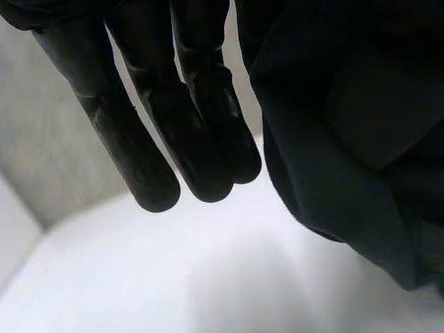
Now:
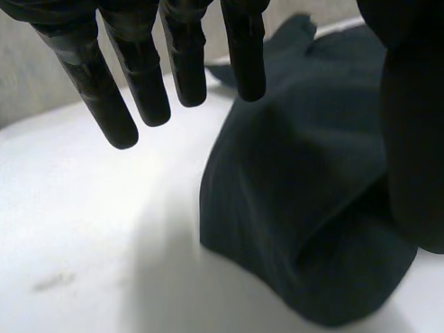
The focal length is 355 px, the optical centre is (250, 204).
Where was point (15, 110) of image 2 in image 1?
[60, 210]
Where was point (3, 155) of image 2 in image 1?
[52, 272]
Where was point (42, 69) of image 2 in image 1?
[84, 170]
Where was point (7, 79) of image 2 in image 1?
[51, 183]
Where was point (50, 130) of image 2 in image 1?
[96, 237]
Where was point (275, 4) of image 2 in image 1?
hidden
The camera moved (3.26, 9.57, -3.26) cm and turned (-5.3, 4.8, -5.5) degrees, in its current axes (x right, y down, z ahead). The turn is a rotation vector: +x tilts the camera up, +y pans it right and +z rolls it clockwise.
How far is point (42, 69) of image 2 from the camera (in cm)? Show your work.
Match in image 1: (84, 170)
Lens distortion: small
Without the rotation = (84, 170) rotated by (5.3, -4.8, 5.5) degrees = (49, 116)
Shift in y = 116 - 69 = 47 px
Pixels from centre = 116 - 204 = -88 px
Depth = (focal length · move down - pixels from centre · move ahead) / shift = (355 · 9.57 - (-88) · (-3.26)) / 47 = (3397.35 - 286.88) / 47 = 3110.47 / 47 = 66.2 cm
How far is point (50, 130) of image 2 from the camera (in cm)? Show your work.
Match in image 1: (96, 237)
Lens distortion: small
Without the rotation = (96, 237) rotated by (5.3, -4.8, 5.5) degrees = (59, 188)
Shift in y = 188 - 130 = 58 px
Pixels from centre = 188 - 204 = -16 px
Depth = (focal length · move down - pixels from centre · move ahead) / shift = (355 · 9.57 - (-16) · (-3.26)) / 58 = (3397.35 - 52.16) / 58 = 3345.19 / 58 = 57.7 cm
